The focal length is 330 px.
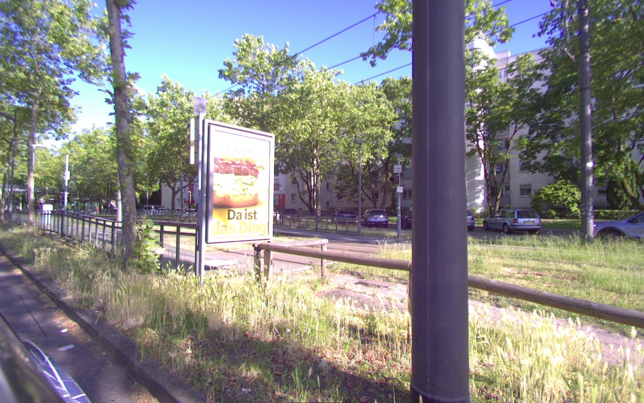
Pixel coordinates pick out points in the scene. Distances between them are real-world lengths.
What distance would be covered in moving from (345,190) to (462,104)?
43773 millimetres

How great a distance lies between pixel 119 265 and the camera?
716 centimetres

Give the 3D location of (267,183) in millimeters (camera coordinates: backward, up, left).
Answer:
(-6211, 302, 920)

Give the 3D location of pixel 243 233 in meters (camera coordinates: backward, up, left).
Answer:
(-5.81, -0.56, 1.27)

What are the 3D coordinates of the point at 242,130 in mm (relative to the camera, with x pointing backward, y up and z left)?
(-5933, 1208, 1332)

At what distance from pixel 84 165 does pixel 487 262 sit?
54.4 meters

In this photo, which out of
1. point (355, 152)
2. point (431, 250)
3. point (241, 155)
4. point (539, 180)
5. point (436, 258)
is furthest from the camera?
point (539, 180)

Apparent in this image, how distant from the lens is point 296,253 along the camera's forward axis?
10424 millimetres

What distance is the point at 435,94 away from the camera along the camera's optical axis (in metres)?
1.96

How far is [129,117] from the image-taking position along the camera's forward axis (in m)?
5.49

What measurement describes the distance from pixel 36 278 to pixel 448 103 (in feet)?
25.5

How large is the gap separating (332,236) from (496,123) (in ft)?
69.0

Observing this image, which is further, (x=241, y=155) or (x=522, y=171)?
(x=522, y=171)

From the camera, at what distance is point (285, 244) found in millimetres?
5136

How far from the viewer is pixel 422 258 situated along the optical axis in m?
8.58

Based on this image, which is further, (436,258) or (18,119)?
(18,119)

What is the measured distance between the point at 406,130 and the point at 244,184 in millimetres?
30752

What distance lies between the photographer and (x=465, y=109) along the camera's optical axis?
1922 mm

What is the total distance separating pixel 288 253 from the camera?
10497mm

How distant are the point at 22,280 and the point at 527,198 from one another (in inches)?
1688

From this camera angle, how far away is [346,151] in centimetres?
3089

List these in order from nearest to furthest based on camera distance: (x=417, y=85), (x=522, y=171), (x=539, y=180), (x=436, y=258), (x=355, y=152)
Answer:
(x=417, y=85)
(x=436, y=258)
(x=355, y=152)
(x=539, y=180)
(x=522, y=171)

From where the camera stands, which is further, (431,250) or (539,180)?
(539,180)
